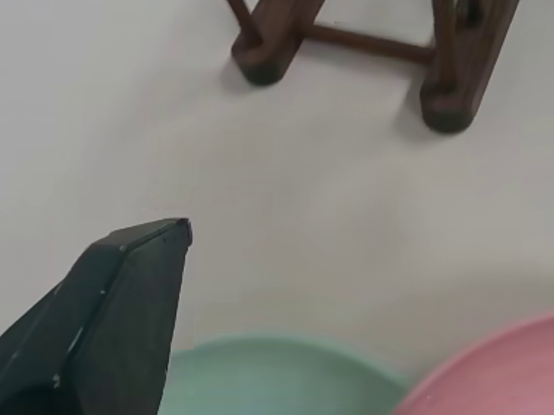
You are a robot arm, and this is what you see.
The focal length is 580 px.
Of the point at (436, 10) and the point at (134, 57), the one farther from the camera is the point at (134, 57).
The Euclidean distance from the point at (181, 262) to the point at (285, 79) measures 0.194 m.
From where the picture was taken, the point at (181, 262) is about 0.102 m away.
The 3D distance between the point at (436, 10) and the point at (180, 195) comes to 0.138 m.
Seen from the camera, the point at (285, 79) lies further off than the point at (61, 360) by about 0.217 m.
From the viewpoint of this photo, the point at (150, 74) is 0.308 m away.
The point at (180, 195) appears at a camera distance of 0.270 m.
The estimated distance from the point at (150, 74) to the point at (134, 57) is 0.018 m.
